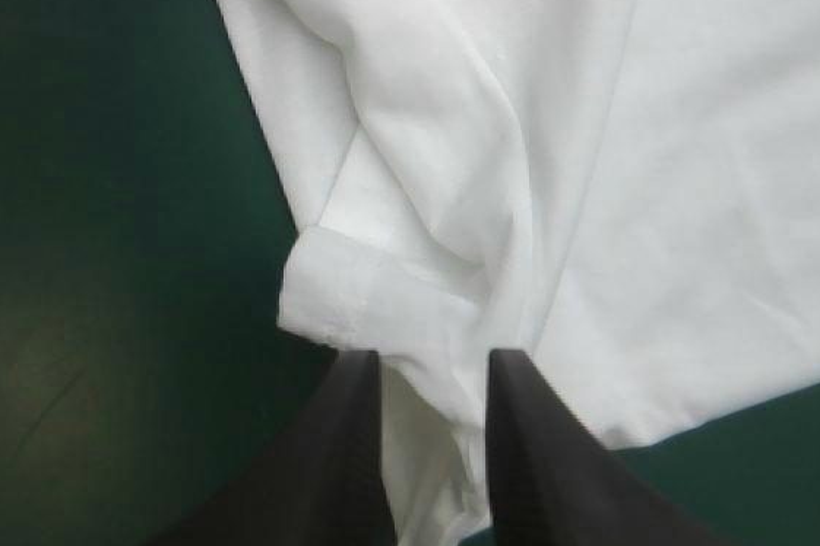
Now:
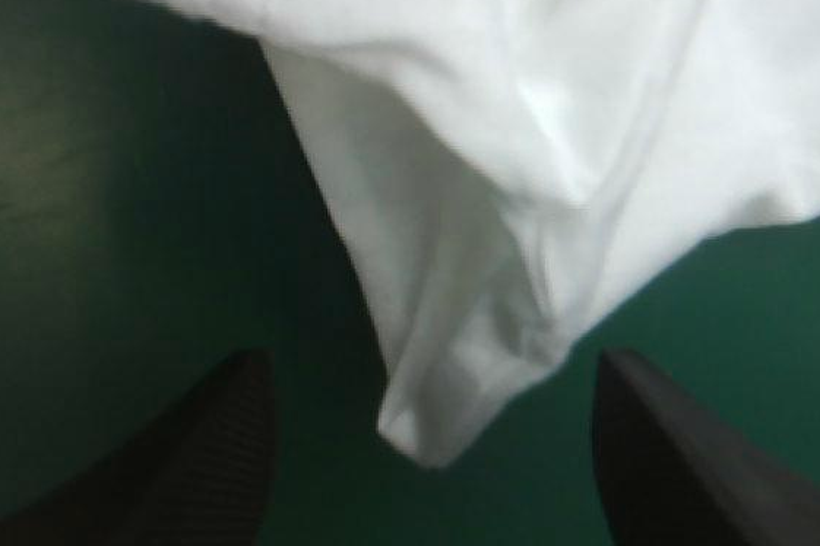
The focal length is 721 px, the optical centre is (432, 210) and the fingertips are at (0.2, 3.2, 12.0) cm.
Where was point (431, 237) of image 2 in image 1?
[424, 454]
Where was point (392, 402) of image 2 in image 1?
out of view
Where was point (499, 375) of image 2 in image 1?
[454, 523]
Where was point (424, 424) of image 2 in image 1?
out of view
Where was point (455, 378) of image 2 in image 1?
[433, 529]
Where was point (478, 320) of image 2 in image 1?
[444, 492]
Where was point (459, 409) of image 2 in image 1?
out of view
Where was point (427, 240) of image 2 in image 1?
[422, 456]
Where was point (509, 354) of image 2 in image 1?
[459, 509]
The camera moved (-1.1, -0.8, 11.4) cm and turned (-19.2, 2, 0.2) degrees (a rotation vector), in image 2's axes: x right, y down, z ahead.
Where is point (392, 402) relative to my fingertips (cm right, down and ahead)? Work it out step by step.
Match in image 1: out of view, so can't triangulate
Depth by eye ≈ 12.6 cm
Right of the camera = (x − centre x) × depth ÷ focal length = (392 − 432) × 12.6 ÷ 721 = -0.7 cm
Down from the camera = (y − centre y) × depth ÷ focal length = (402 − 210) × 12.6 ÷ 721 = 3.4 cm
Offset = (right, down, depth) − fingertips = (-0.7, 3.4, 12.6) − (0.2, 3.2, 12.0) = (-0.9, 0.2, 0.6) cm
Between the fingers? maybe
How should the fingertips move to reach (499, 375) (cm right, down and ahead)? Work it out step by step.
Match in image 1: (454, 523)
Lens distortion: small
Without the rotation = (454, 523) rotated by (19.2, -2, -0.2) degrees = (428, 264)
Disparity in y = 264 − 375 = -111 px
Pixels from centre = 264 − 210 = 54 px
Depth = (focal length × move down − pixels from centre × move ahead) ÷ disparity = (721 × (-0.8) − 54 × 11.4) ÷ (-111) = (-576.8 − 615.6) ÷ (-111) = -1192.4 ÷ (-111) = 10.7 cm
Right of the camera = (x − centre x) × depth ÷ focal length = (499 − 432) × 10.7 ÷ 721 = 1.0 cm
Down from the camera = (y − centre y) × depth ÷ focal length = (375 − 210) × 10.7 ÷ 721 = 2.4 cm
Offset = (right, down, depth) − fingertips = (1.0, 2.4, 10.7) − (0.2, 3.2, 12.0) = (0.8, -0.8, -1.3) cm
Between the fingers? maybe
